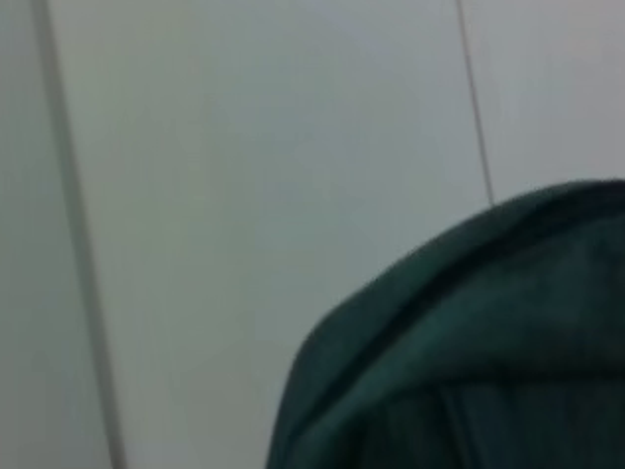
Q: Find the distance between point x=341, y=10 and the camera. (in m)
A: ~0.923 meters
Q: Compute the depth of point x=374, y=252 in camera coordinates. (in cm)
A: ~93.6 centimeters
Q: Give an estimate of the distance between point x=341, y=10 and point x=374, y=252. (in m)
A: ~0.186 meters
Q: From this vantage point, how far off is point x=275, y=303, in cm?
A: ~108.9 centimeters
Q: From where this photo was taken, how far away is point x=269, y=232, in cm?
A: ~107.5 centimeters
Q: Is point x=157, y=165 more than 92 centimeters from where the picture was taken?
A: Yes
